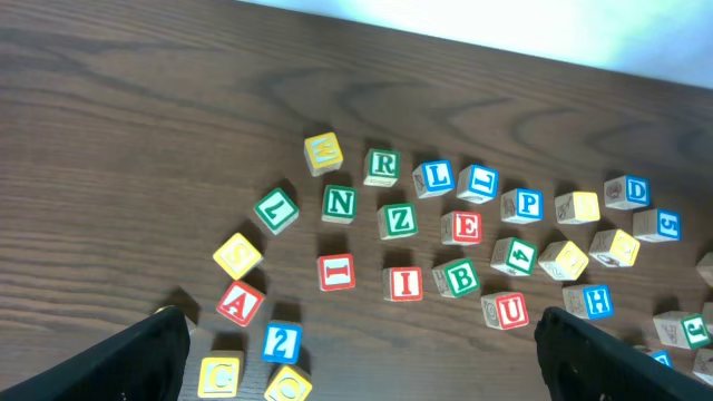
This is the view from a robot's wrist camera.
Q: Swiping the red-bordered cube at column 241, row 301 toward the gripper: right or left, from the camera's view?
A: right
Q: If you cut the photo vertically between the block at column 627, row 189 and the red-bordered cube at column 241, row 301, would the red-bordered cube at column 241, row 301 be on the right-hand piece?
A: no
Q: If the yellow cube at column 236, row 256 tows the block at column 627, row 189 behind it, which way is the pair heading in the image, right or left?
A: left
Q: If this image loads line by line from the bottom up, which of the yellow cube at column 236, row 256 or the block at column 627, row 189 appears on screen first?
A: the yellow cube
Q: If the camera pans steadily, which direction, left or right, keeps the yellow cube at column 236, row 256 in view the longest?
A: left
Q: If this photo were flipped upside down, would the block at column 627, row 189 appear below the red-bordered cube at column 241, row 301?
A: yes
